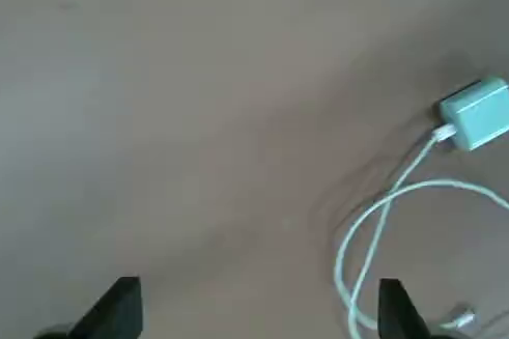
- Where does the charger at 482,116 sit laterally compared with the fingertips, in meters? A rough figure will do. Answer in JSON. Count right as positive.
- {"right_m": 0.15}
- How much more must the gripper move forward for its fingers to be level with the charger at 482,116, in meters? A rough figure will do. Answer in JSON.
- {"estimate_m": 0.16}
